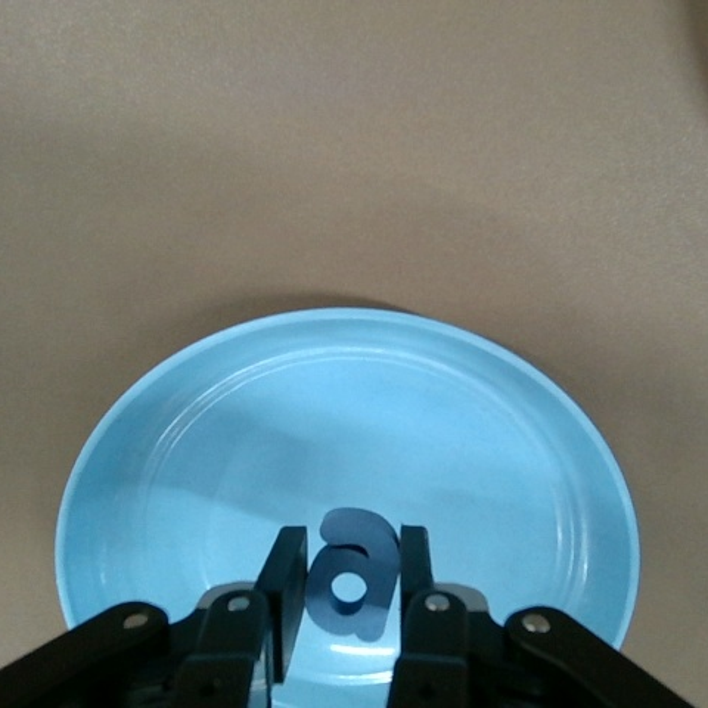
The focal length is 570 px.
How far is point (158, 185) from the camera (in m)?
0.181
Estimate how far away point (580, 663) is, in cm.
9.9
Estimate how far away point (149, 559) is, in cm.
20.8
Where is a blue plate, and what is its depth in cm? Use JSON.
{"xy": [297, 416], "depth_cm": 19.8}
